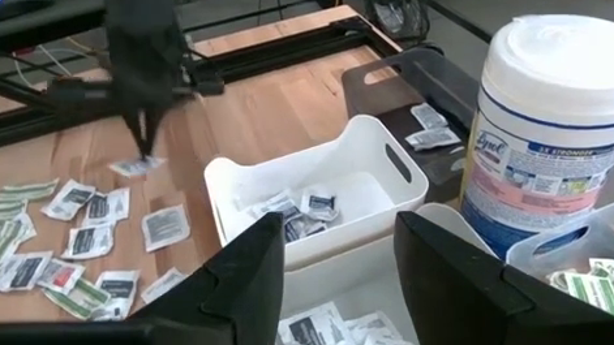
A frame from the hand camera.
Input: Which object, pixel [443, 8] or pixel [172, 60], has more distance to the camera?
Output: pixel [443, 8]
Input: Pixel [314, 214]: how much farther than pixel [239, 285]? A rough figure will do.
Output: 40 centimetres
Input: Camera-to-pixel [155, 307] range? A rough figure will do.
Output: 6 centimetres
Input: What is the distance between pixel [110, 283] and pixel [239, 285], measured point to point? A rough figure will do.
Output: 42 centimetres
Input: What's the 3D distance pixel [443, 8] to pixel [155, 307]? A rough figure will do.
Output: 301 centimetres
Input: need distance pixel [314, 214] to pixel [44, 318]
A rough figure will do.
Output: 30 centimetres
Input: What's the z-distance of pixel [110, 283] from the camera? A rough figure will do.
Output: 43 centimetres
